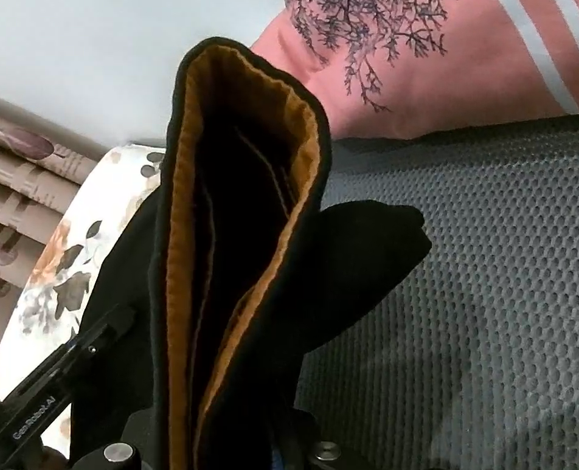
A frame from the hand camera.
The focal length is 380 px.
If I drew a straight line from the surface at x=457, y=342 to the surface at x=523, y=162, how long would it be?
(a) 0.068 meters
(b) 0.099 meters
b
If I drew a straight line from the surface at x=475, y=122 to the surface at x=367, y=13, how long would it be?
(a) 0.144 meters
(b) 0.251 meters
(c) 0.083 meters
c
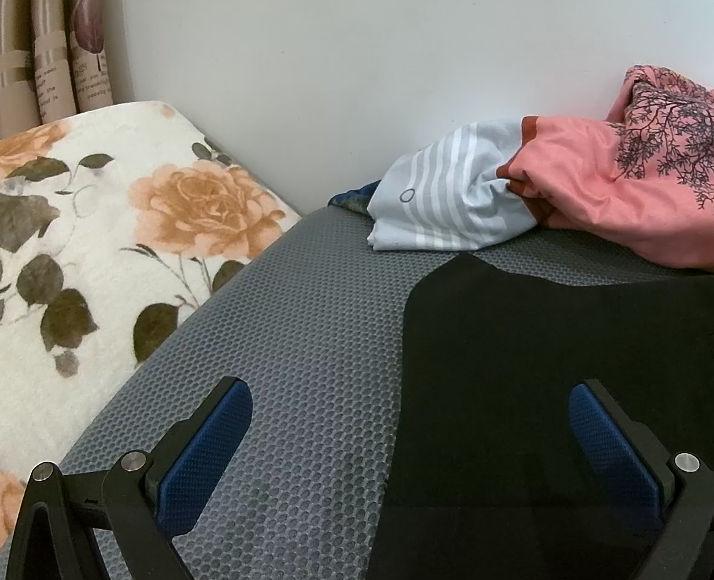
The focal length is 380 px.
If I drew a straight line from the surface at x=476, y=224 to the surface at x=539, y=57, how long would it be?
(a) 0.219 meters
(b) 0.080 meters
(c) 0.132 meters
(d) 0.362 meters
a
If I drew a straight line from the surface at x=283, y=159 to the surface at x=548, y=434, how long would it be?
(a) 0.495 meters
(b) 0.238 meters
a
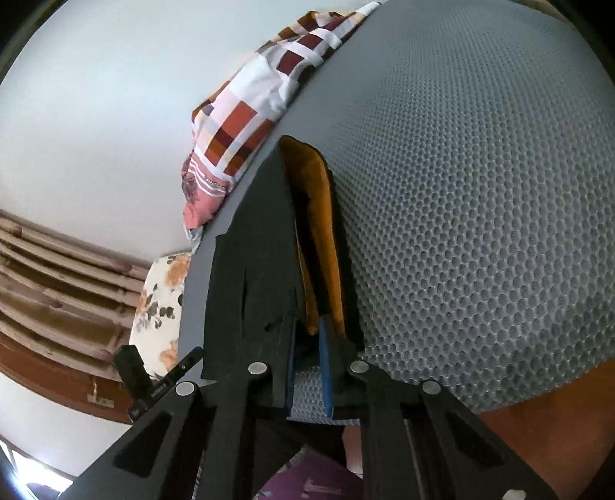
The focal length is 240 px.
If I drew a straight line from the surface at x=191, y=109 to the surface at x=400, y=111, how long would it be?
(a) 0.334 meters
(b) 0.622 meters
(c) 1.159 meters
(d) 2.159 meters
b
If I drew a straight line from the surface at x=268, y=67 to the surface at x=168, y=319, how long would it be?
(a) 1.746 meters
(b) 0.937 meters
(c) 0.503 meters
b
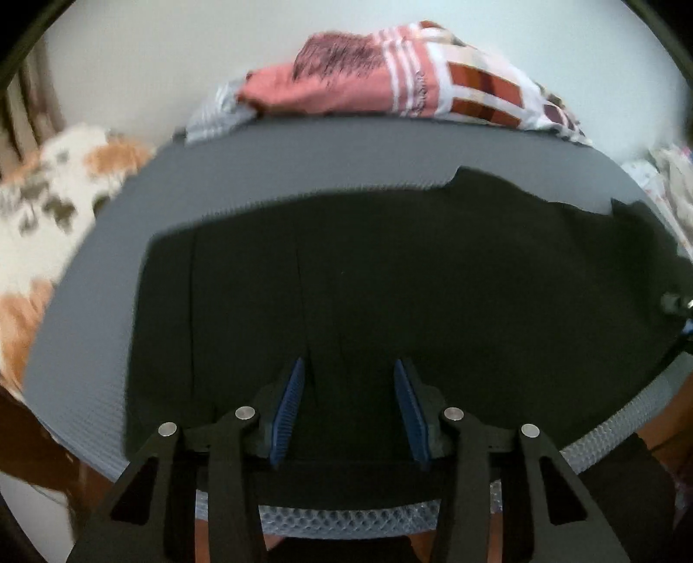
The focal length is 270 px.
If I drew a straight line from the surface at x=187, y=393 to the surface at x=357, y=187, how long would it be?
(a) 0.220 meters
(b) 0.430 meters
a
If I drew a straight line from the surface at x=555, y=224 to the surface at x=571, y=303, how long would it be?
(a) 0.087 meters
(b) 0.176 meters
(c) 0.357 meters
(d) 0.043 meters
a
